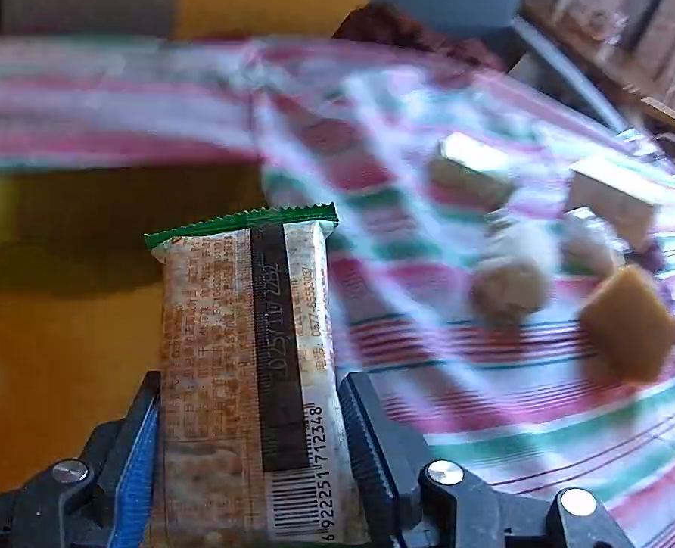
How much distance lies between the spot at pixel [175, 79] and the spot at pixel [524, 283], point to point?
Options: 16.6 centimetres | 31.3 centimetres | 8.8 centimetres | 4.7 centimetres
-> 31.3 centimetres
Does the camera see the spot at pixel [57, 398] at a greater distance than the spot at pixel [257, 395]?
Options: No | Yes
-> Yes
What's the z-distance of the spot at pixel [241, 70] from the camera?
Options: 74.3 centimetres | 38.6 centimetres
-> 38.6 centimetres
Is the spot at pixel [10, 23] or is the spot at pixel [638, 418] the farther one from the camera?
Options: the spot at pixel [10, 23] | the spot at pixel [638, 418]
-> the spot at pixel [10, 23]
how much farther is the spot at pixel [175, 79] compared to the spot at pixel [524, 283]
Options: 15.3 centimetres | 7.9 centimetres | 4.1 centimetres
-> 7.9 centimetres
